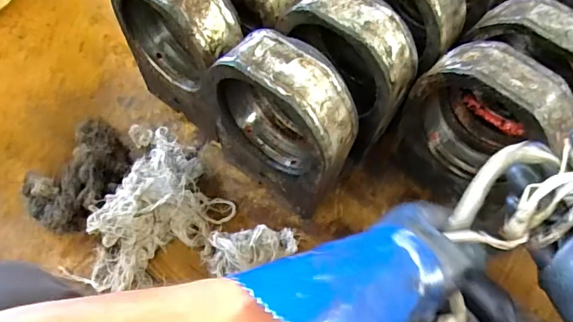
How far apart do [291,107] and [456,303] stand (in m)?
0.332

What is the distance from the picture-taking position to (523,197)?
337mm

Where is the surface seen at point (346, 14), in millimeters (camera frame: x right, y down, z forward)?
(88, -214, 663)

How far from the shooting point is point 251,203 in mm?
845

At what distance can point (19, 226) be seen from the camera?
0.815 meters

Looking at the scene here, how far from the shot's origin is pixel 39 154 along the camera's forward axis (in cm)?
88.0

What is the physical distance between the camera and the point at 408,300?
256 millimetres

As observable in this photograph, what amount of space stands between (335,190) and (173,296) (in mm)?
632

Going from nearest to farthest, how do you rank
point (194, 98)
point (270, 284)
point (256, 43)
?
1. point (270, 284)
2. point (256, 43)
3. point (194, 98)

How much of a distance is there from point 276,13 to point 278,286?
59.5cm

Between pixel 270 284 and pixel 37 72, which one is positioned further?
pixel 37 72

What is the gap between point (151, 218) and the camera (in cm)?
75.1

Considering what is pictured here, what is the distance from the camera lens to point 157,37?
844mm

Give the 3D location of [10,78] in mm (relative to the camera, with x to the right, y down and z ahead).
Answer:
(-585, -175, 967)

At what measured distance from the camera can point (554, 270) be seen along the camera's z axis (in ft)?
1.058

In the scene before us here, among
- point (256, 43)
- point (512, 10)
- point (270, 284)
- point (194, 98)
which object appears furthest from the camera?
point (194, 98)

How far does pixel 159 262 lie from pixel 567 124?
0.664 metres

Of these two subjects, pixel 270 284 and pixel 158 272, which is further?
pixel 158 272

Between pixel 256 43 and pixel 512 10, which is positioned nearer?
pixel 256 43

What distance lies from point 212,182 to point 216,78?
0.251 m

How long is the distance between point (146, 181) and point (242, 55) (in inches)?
11.31

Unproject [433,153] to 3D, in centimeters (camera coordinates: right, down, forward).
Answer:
(25.3, -1.3, 77.6)

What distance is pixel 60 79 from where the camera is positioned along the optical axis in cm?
96.6
